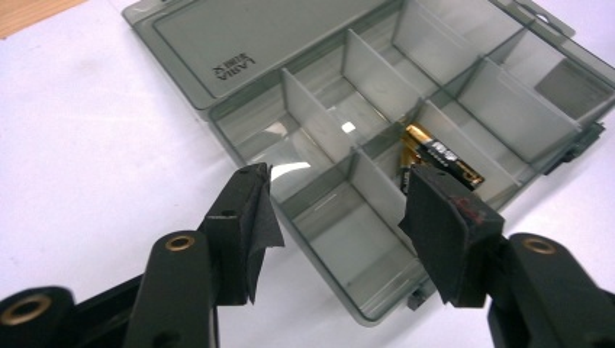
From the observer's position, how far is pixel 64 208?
0.613 ft

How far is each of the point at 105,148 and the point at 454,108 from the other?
23.3cm

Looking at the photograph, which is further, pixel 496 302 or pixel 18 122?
pixel 18 122

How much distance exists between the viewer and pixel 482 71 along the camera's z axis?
0.186 meters

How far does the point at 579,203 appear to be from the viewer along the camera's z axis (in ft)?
0.619

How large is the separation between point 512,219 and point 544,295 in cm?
15.5

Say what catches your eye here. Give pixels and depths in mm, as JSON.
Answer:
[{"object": "divider", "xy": [367, 186], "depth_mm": 174}]

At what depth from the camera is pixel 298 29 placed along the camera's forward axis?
0.240 meters

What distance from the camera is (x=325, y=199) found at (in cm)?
18.8

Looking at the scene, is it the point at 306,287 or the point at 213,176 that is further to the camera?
the point at 213,176

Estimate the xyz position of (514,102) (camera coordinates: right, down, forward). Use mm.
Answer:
(119, -42, 180)

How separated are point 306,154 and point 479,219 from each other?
0.455 feet

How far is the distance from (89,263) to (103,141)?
0.257ft

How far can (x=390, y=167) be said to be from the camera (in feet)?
0.649

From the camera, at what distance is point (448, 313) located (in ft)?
0.542

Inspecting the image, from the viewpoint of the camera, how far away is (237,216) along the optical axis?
7.3 centimetres

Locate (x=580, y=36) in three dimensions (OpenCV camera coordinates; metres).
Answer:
(0.210, -0.106, 0.241)

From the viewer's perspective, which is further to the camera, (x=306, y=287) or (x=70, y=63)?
(x=70, y=63)
